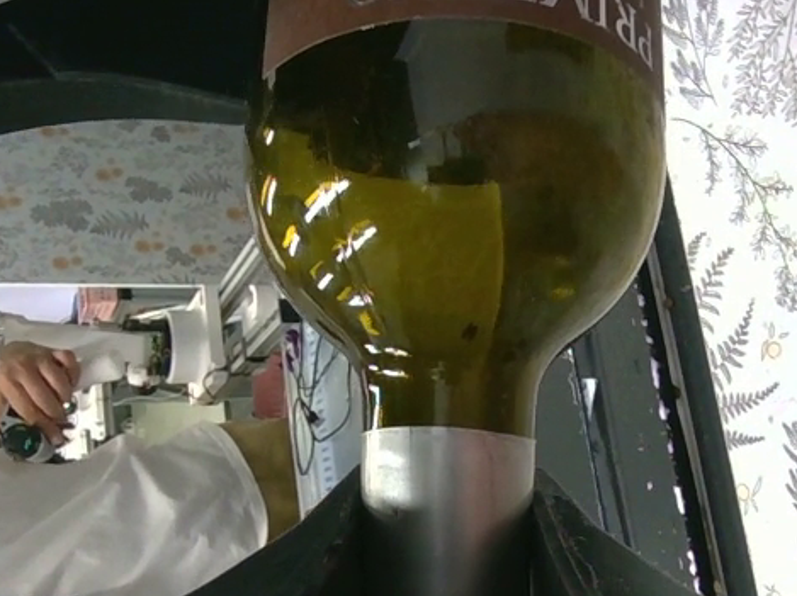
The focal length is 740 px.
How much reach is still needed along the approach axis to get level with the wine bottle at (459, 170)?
10mm
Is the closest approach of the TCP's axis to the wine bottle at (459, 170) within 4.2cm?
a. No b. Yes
a
